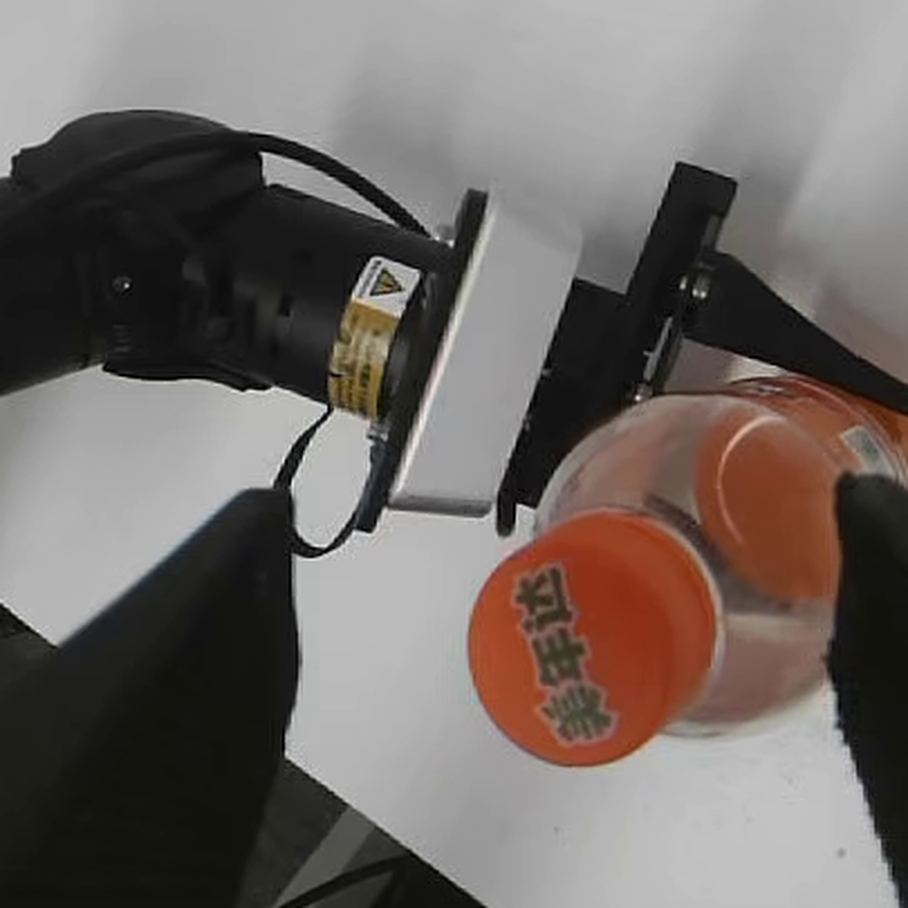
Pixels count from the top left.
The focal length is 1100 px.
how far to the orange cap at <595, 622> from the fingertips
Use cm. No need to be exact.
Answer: 2 cm away.
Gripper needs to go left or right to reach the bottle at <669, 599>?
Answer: Right!
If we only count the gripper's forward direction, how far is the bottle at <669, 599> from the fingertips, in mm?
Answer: 14 mm in the pointing direction.
